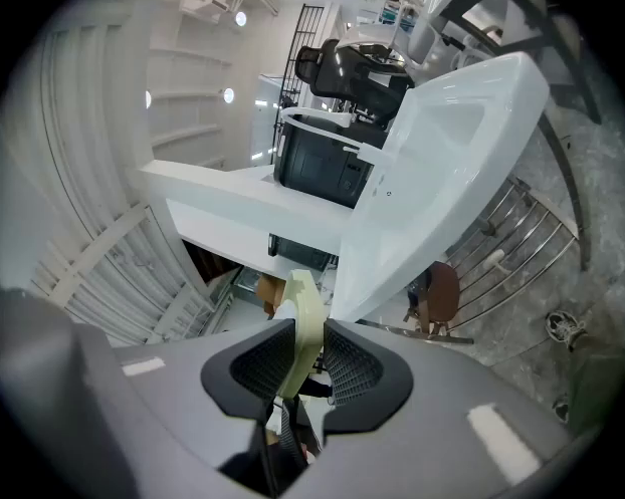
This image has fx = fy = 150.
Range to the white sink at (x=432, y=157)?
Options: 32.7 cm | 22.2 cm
32.7 cm
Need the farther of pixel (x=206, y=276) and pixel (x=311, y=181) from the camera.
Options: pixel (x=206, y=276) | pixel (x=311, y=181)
pixel (x=206, y=276)
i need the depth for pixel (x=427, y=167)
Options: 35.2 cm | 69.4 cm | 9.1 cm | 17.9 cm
35.2 cm
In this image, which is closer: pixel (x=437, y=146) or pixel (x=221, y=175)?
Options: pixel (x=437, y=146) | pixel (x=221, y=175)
pixel (x=437, y=146)
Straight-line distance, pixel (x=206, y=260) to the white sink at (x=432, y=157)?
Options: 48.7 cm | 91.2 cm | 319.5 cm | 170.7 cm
319.5 cm
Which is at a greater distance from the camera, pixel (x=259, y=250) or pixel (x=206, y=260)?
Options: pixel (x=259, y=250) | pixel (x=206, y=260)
pixel (x=206, y=260)
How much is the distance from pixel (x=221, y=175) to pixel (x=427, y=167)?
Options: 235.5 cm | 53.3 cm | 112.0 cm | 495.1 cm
112.0 cm
